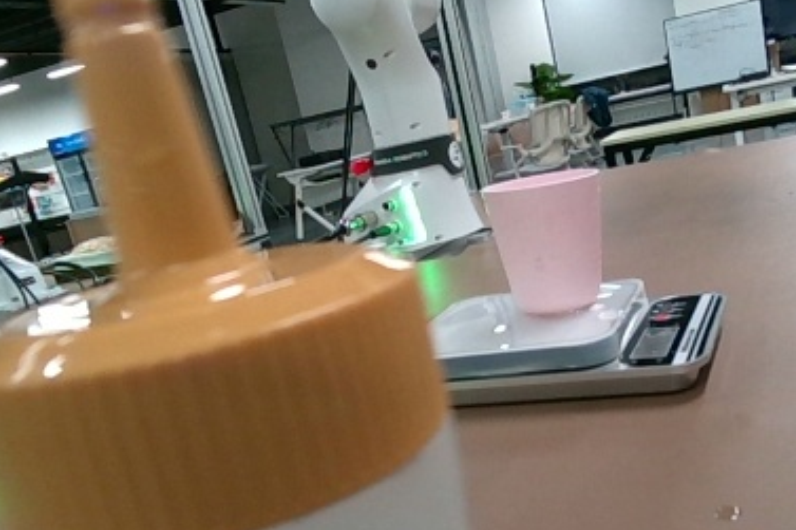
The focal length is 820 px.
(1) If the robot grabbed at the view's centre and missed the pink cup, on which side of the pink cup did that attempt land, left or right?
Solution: left
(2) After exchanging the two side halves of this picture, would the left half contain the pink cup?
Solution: yes
